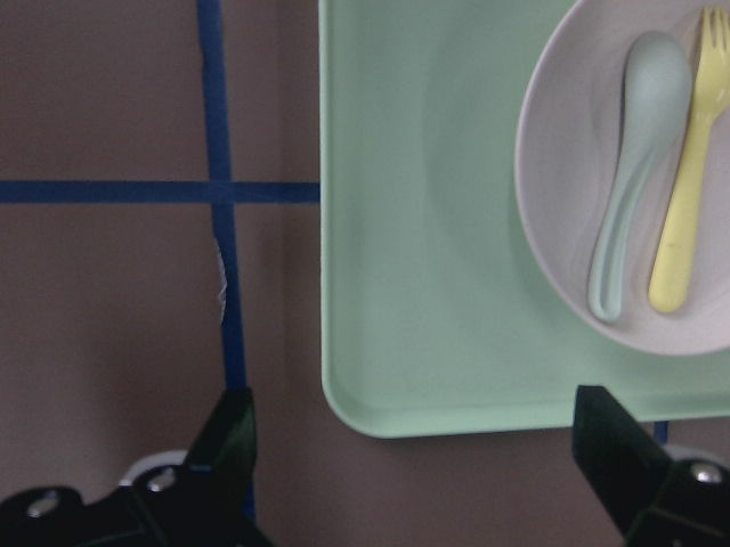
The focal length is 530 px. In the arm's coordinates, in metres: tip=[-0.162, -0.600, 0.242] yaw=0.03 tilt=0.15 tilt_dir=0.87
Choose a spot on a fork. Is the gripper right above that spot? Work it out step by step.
Fork: at (711, 96)
Spot straight below the gripper: (381, 331)
Offset right in the image ≈ 0.155 m
Offset up in the image ≈ 0.110 m
Image right, in the arm's axes = (cos(yaw), sin(yaw)) = (cos(0.03), sin(0.03)) = (1.000, 0.030)
Image up, in the arm's axes = (-sin(yaw), cos(yaw)) = (-0.030, 1.000)
Move = offset right × image right + offset up × image up = 0.155 × (1.000, 0.030) + 0.110 × (-0.030, 1.000) = (0.152, 0.115) m
Target = tip + move = (-0.162, -0.600) + (0.152, 0.115) = (-0.010, -0.485) m
Distance to move = √(0.152² + 0.115²) = 0.191 m
Lined up (within 0.02 m)? 0.191 ≥ 0.02, so no
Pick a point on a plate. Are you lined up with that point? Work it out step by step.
Plate: at (568, 133)
Spot straight below the gripper: (381, 331)
Offset right in the image ≈ 0.086 m
Offset up in the image ≈ 0.092 m
Image right, in the arm's axes = (cos(yaw), sin(yaw)) = (cos(0.03), sin(0.03)) = (1.000, 0.030)
Image up, in the arm's axes = (-sin(yaw), cos(yaw)) = (-0.030, 1.000)
Move = offset right × image right + offset up × image up = 0.086 × (1.000, 0.030) + 0.092 × (-0.030, 1.000) = (0.083, 0.095) m
Target = tip + move = (-0.162, -0.600) + (0.083, 0.095) = (-0.079, -0.505) m
Distance to move = √(0.083² + 0.095²) = 0.126 m
Lined up (within 0.02 m)? 0.126 ≥ 0.02, so no
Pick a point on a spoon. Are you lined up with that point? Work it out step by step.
Spoon: at (657, 76)
Spot straight below the gripper: (381, 331)
Offset right in the image ≈ 0.125 m
Offset up in the image ≈ 0.117 m
Image right, in the arm's axes = (cos(yaw), sin(yaw)) = (cos(0.03), sin(0.03)) = (1.000, 0.030)
Image up, in the arm's axes = (-sin(yaw), cos(yaw)) = (-0.030, 1.000)
Move = offset right × image right + offset up × image up = 0.125 × (1.000, 0.030) + 0.117 × (-0.030, 1.000) = (0.121, 0.121) m
Target = tip + move = (-0.162, -0.600) + (0.121, 0.121) = (-0.041, -0.479) m
Distance to move = √(0.121² + 0.121²) = 0.171 m
Lined up (within 0.02 m)? 0.171 ≥ 0.02, so no
